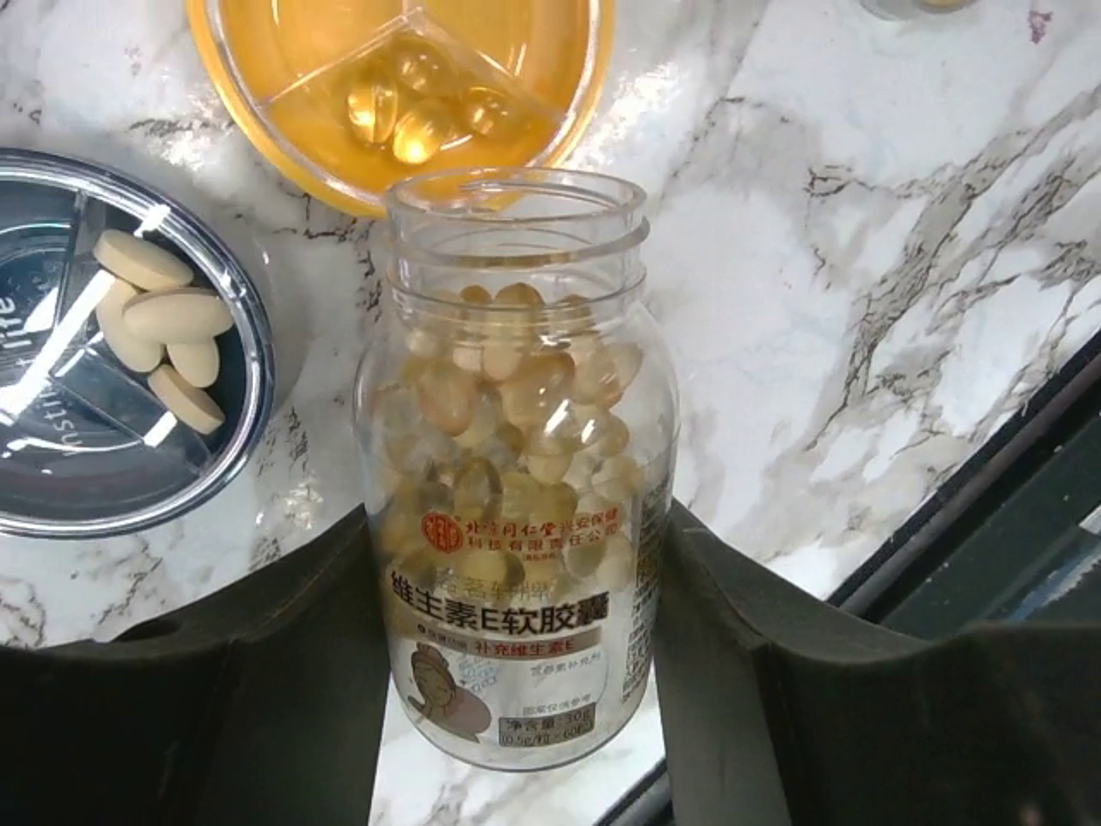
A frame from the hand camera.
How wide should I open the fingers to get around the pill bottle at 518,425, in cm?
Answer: 4.5
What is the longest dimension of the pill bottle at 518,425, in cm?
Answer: 9.5
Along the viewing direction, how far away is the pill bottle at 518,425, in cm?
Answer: 8.5
